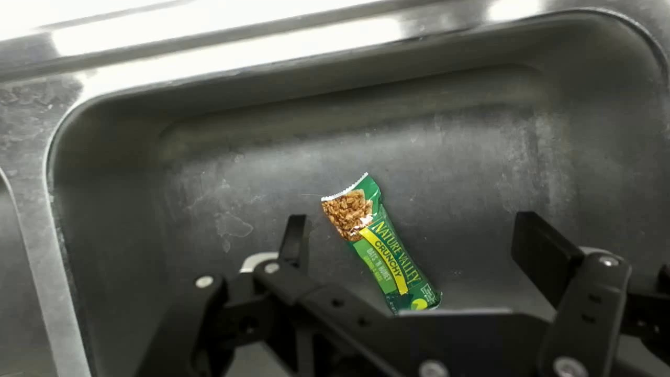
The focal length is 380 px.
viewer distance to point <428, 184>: 0.335 m
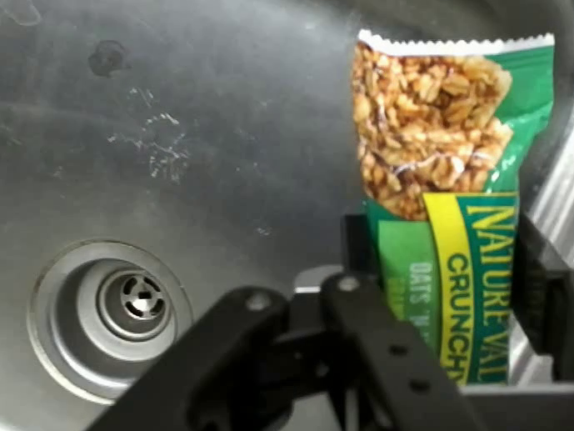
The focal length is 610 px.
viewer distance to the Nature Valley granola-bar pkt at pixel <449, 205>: 0.145 m
